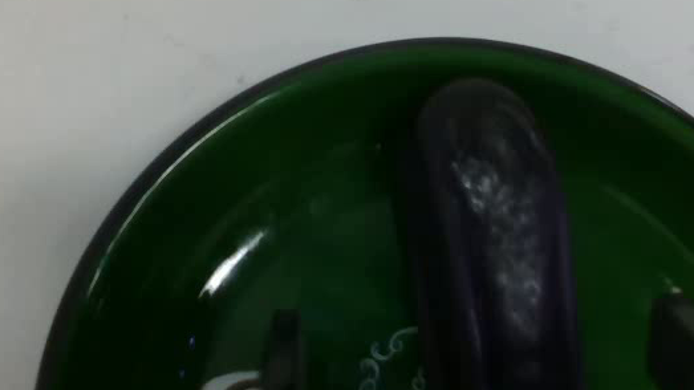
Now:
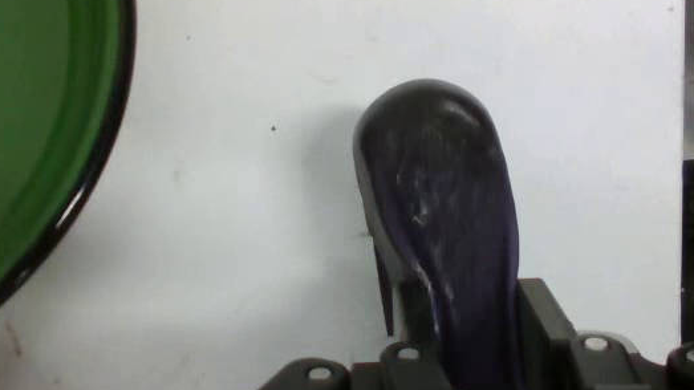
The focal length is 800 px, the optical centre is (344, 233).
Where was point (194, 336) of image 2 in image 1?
out of view
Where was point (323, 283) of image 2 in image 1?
out of view
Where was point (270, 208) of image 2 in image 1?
out of view
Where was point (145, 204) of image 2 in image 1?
out of view
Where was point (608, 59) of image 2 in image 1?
out of view
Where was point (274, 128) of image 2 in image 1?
out of view
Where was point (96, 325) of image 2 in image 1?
out of view
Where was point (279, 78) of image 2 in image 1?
out of view
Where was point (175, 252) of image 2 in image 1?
out of view
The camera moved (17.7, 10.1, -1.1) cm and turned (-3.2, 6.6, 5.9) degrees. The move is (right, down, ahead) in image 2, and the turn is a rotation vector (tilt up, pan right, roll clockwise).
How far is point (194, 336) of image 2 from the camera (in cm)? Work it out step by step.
In image 1: out of view, so can't triangulate
Estimated depth ≈ 23.3 cm
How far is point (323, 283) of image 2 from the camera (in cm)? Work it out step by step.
In image 1: out of view, so can't triangulate
Estimated depth ≈ 24.0 cm
